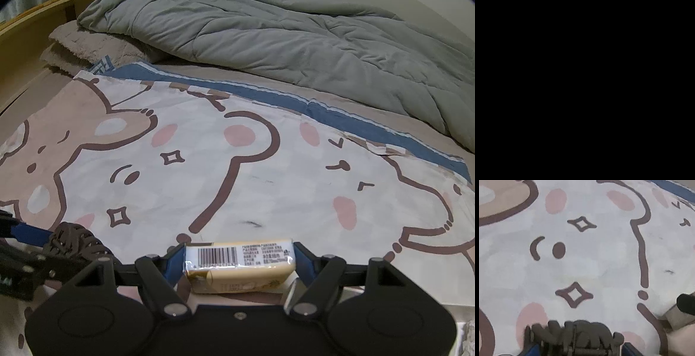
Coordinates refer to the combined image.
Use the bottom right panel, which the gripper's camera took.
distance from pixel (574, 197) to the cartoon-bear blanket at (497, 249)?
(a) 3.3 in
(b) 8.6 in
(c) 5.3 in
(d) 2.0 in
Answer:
(c)
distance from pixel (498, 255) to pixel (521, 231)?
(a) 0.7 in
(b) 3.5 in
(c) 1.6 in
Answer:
(c)
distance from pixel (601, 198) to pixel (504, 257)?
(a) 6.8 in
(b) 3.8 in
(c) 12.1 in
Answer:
(a)
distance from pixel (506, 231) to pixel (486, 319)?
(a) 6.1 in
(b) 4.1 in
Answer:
(b)
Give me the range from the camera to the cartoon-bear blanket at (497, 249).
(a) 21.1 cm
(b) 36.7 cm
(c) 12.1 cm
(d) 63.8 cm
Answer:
(a)
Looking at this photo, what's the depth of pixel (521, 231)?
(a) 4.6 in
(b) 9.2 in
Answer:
(b)
